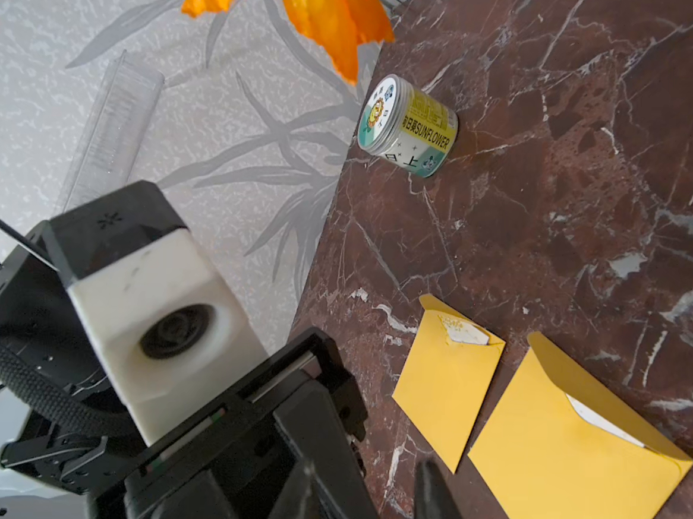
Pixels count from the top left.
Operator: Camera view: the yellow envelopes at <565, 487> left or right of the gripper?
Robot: right
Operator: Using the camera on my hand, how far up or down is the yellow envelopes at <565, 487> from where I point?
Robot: 14.8 centimeters down
